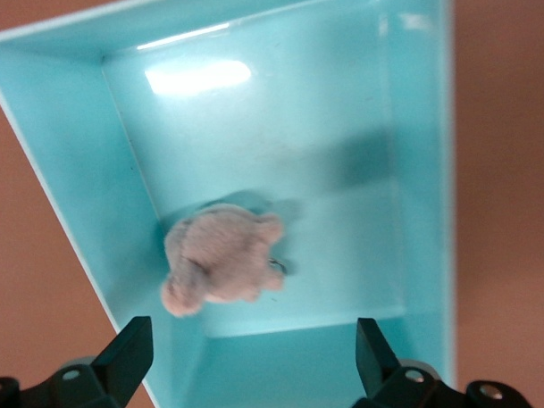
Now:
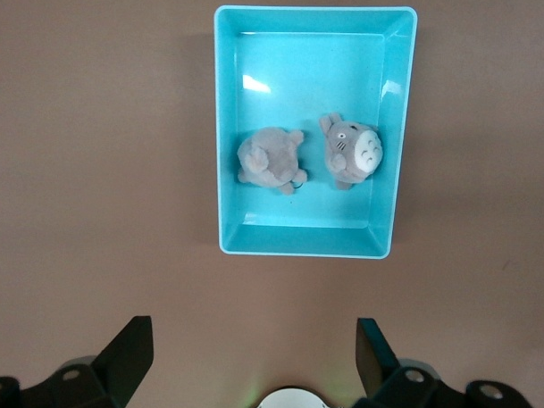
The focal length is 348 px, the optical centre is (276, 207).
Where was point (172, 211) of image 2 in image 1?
[108, 336]
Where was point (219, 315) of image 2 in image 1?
out of view
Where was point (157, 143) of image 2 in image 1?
[49, 255]
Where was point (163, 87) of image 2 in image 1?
[22, 175]
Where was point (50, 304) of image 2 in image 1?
out of view
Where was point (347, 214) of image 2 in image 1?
[368, 300]
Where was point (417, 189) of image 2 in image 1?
[481, 247]
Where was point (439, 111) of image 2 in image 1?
[508, 110]
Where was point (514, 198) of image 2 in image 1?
out of view
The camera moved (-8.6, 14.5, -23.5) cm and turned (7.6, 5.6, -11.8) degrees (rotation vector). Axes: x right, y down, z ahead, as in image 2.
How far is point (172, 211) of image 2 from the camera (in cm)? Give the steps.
In image 1: (108, 336)
Lens distortion: small
Corrected for the turn = (108, 336) rotated by (-7.6, -5.6, 11.8) degrees = (22, 355)
Shift in x = 22 - 172 = -150 px
Pixels from centre = 22 - 276 = -254 px
Depth = (focal length * move right - pixels from centre * move ahead) / shift = (348 * (-8.6) - (-254) * (-23.5)) / (-150) = (-2992.8 - 5969) / (-150) = -8961.8 / (-150) = 59.7 cm
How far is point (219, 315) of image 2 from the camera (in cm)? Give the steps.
In image 1: out of view, so can't triangulate
Depth ~ 64.2 cm
